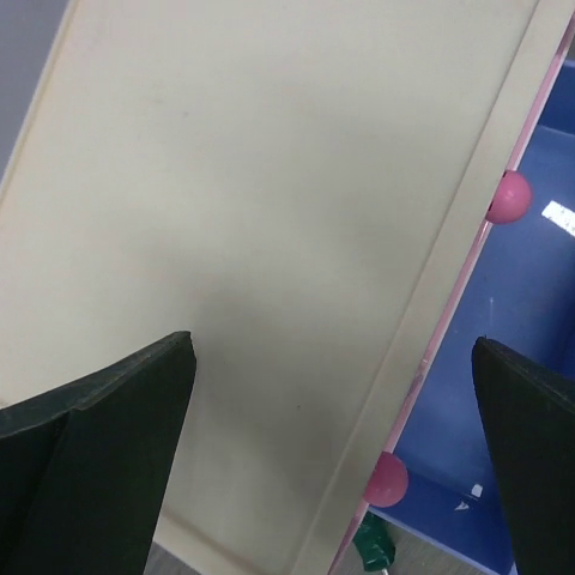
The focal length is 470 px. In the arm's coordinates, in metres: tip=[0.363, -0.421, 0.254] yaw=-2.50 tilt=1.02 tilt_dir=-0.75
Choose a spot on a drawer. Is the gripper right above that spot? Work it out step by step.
Drawer: pixel (558, 276)
Going straight down, the gripper lands at: (332, 342)
Offset right in the image ≈ 0.091 m
Offset up in the image ≈ 0.040 m
Image right, in the arm's axes = (cos(yaw), sin(yaw)) = (cos(-2.50), sin(-2.50)) = (-0.801, -0.598)
Image up, in the arm's axes = (-sin(yaw), cos(yaw)) = (0.598, -0.801)
Move = offset right × image right + offset up × image up = 0.091 × (-0.801, -0.598) + 0.040 × (0.598, -0.801) = (-0.049, -0.086) m
New position = tip + move = (0.363, -0.421) + (-0.049, -0.086) = (0.314, -0.507) m
Distance to move = √((-0.049)² + (-0.086)²) = 0.099 m
Lined up (within 0.02 m)? 0.099 ≥ 0.02, so no
